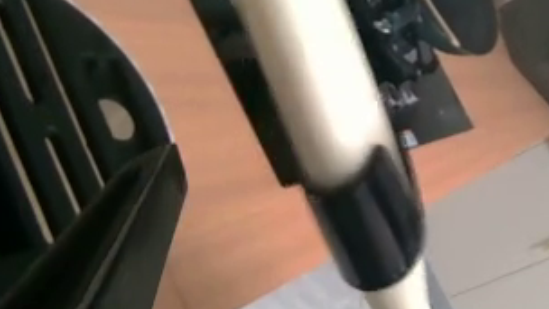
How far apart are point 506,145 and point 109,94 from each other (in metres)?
1.215

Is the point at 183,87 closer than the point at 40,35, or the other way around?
the point at 40,35

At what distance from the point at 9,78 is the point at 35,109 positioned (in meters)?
0.014

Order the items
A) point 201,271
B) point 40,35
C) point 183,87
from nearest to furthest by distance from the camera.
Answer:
point 40,35 → point 201,271 → point 183,87

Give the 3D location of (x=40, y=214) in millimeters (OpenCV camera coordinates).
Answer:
(-76, 20, 207)

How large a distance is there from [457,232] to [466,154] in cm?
107.2

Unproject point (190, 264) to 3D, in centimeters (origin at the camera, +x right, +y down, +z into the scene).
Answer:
(-7.0, 9.4, 51.2)

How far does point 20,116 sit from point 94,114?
3.0cm

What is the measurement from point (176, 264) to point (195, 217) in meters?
0.058

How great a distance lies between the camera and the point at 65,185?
219 millimetres

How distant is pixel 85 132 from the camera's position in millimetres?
241

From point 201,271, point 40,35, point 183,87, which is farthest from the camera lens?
point 183,87

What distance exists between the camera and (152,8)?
2.138ft

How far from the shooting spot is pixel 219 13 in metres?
0.739

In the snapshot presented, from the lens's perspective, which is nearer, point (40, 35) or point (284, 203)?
point (40, 35)

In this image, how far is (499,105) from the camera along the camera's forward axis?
139.7cm

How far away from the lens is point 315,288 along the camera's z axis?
1.840m

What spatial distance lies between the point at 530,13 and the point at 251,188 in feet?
4.906

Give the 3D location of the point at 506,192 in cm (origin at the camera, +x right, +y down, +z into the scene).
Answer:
(79.1, 12.8, 192.8)

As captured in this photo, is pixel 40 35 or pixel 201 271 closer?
pixel 40 35

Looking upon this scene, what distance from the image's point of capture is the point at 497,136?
50.74 inches

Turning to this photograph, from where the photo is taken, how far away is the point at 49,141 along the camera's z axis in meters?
0.227

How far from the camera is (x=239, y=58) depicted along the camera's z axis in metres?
0.729
